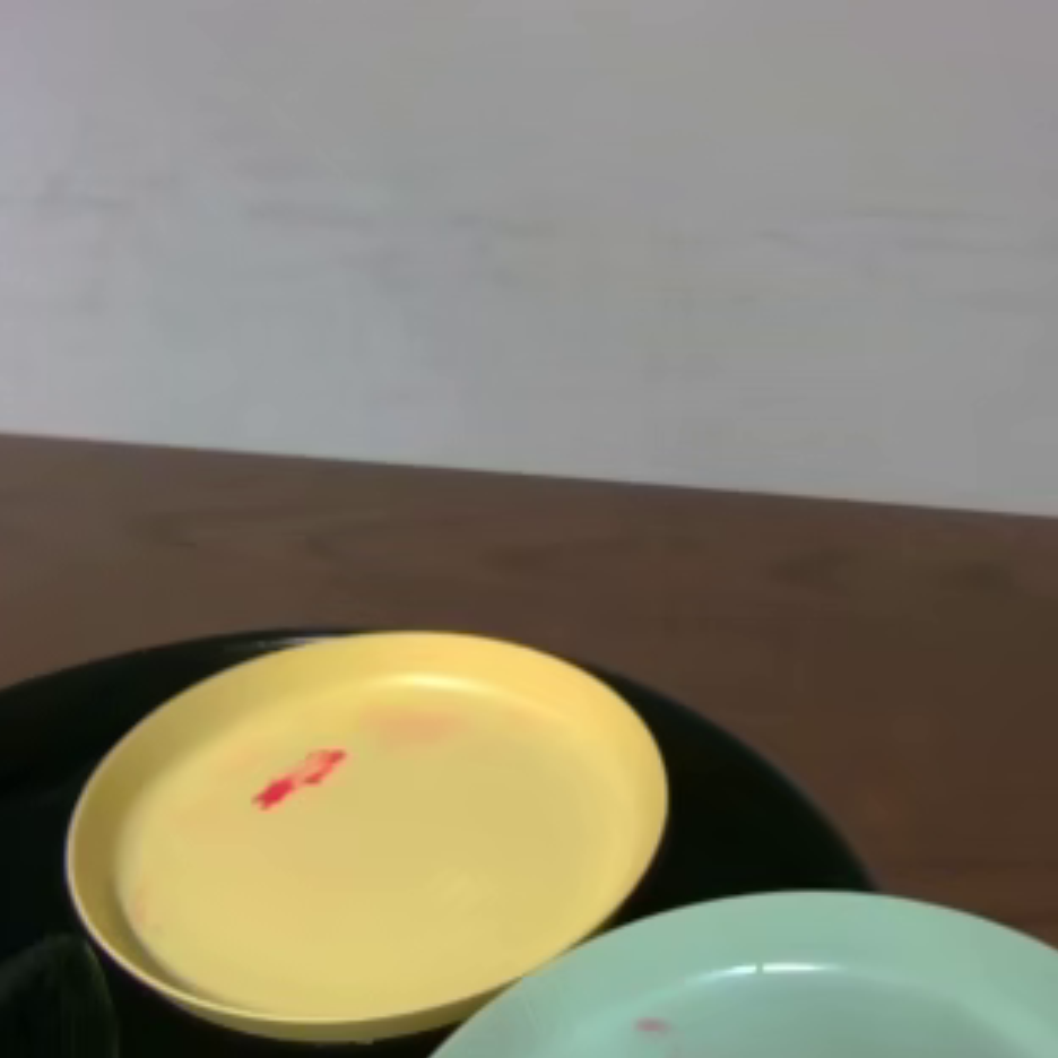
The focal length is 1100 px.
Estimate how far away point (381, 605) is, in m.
0.50
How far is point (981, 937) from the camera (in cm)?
28.2
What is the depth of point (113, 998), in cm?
30.0
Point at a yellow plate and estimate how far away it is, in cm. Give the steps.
Location: (371, 818)
Edges: (69, 837), (659, 837)
Size in the image = 659 - 69 = 590 px
Real size ≈ 18.1 cm
Distance = focal length × real size / size in the image = 1100 × 18.1 / 590 = 33.7 cm
